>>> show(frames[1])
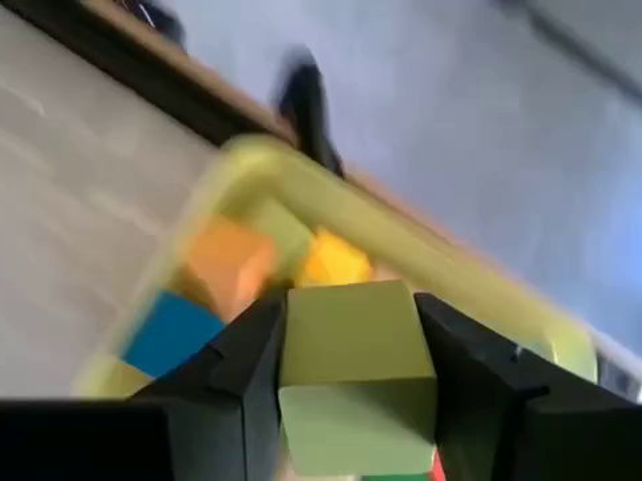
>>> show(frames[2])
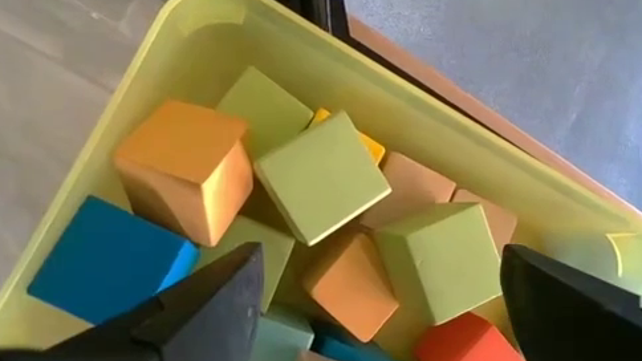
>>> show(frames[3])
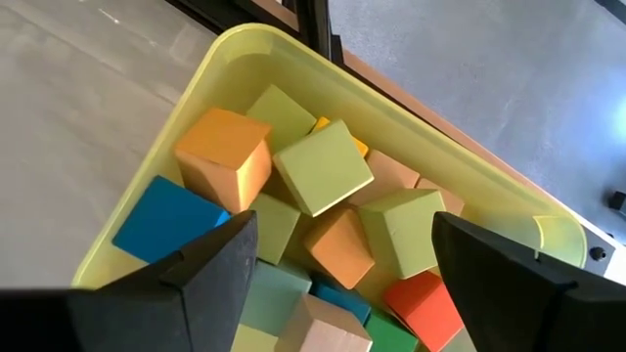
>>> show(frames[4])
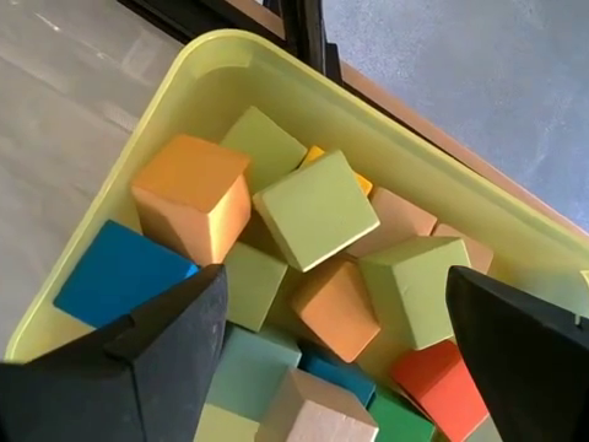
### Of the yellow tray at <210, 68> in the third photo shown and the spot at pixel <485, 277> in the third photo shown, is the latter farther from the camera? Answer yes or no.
no

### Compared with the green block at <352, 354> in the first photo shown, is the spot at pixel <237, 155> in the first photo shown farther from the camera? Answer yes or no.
yes

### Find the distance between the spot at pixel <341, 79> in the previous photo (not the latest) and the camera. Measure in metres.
The spot at pixel <341, 79> in the previous photo (not the latest) has a depth from the camera of 0.126 metres.

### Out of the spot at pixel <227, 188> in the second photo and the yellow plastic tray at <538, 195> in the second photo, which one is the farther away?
Of the spot at pixel <227, 188> in the second photo and the yellow plastic tray at <538, 195> in the second photo, the more remote from the camera is the yellow plastic tray at <538, 195> in the second photo.

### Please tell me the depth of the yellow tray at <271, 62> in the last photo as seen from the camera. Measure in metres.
The camera is separated from the yellow tray at <271, 62> in the last photo by 0.127 metres.

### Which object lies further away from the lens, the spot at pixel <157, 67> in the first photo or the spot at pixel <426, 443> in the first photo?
Measured from the camera, the farther of the spot at pixel <157, 67> in the first photo and the spot at pixel <426, 443> in the first photo is the spot at pixel <157, 67> in the first photo.

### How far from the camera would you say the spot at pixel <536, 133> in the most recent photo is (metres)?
The camera sees the spot at pixel <536, 133> in the most recent photo at a depth of 1.192 metres.

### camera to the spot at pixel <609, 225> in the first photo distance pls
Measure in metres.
The estimated depth of the spot at pixel <609, 225> in the first photo from the camera is 1.413 metres.

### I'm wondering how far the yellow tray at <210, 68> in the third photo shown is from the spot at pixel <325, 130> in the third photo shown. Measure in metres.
The actual distance between the spot at pixel <325, 130> in the third photo shown and the yellow tray at <210, 68> in the third photo shown is close to 0.049 metres.

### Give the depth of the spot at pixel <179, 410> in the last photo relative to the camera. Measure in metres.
Measured from the camera, the spot at pixel <179, 410> in the last photo is 0.076 metres away.

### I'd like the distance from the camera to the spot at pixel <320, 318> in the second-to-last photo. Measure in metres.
Relative to the camera, the spot at pixel <320, 318> in the second-to-last photo sits at a depth of 0.129 metres.

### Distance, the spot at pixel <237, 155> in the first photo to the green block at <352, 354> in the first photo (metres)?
The direct distance between the spot at pixel <237, 155> in the first photo and the green block at <352, 354> in the first photo works out to 0.108 metres.

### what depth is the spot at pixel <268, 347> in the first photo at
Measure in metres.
Relative to the camera, the spot at pixel <268, 347> in the first photo sits at a depth of 0.074 metres.

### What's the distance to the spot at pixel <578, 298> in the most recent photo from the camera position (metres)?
The depth of the spot at pixel <578, 298> in the most recent photo is 0.160 metres.

